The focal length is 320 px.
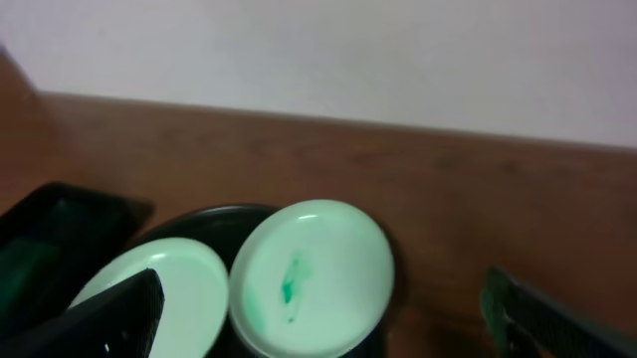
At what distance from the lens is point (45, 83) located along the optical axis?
82.4 cm

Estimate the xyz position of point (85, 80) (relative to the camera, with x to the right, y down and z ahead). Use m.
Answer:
(-0.547, -0.232, 0.759)

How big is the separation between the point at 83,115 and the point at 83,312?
0.849m

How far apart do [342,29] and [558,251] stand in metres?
0.406

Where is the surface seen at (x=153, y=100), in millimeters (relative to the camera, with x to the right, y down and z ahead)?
(-368, -175, 731)

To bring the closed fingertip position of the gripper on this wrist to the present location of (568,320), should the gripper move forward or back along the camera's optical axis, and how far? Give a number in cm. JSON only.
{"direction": "back", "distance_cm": 3.3}

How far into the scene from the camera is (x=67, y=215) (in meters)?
0.509

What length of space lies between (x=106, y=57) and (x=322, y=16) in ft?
1.637

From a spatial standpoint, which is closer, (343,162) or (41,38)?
(343,162)

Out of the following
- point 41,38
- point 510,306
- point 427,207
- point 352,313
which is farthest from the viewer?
point 41,38

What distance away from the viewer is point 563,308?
0.066m

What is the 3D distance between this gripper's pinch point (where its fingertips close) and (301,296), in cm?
28.5

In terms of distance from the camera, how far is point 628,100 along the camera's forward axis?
43.2 centimetres

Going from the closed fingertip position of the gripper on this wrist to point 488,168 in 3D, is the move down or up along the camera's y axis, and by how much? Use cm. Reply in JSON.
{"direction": "up", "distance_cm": 4.8}

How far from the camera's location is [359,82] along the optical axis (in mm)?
532

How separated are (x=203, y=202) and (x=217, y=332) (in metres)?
0.214

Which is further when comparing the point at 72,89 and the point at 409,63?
the point at 72,89

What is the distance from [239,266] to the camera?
384 mm

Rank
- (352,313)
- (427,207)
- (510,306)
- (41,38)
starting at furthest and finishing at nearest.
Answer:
(41,38), (427,207), (352,313), (510,306)

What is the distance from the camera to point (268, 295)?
1.208 feet

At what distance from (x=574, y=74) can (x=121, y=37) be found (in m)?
0.767

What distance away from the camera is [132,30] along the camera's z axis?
0.607 meters

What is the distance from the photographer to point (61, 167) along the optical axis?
606 millimetres

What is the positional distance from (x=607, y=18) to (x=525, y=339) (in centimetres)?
47.8

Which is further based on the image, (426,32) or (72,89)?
(72,89)

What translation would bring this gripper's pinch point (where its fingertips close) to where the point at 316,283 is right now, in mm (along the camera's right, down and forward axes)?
(1, 86, 272)

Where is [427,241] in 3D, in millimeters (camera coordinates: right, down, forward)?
(140, 79, 403)
